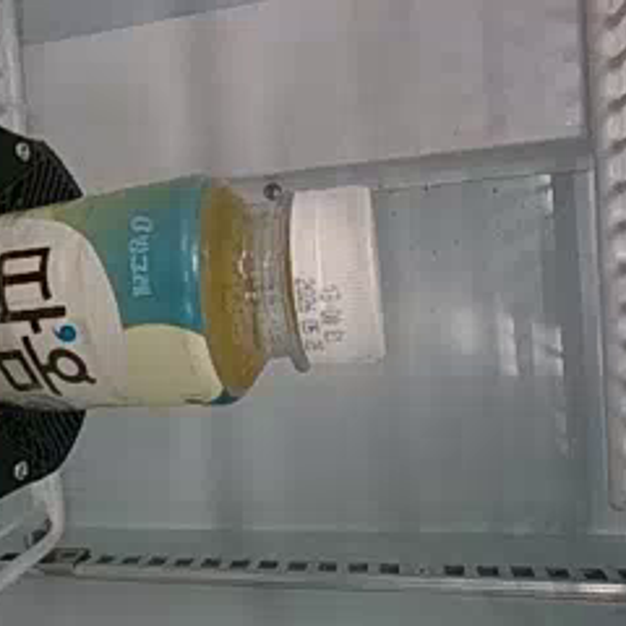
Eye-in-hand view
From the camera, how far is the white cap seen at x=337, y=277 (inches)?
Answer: 4.4 in.
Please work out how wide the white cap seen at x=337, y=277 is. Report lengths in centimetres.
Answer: 1.6 cm.
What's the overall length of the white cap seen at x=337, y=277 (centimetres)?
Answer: 3.6 cm.
